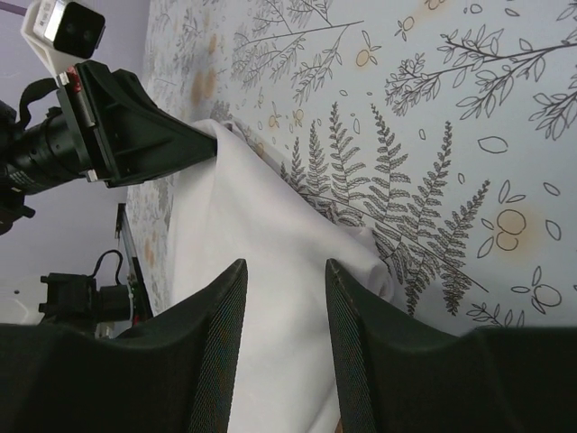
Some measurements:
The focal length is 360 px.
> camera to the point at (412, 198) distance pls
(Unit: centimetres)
Its depth is about 14.6 centimetres.
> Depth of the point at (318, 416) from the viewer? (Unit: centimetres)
Close to 17.1 centimetres.
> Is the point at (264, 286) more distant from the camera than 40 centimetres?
No.
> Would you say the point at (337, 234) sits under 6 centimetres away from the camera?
No.
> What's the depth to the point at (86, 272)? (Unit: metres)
About 0.871 metres from the camera.
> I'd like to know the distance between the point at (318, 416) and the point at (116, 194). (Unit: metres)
approx 0.784 metres
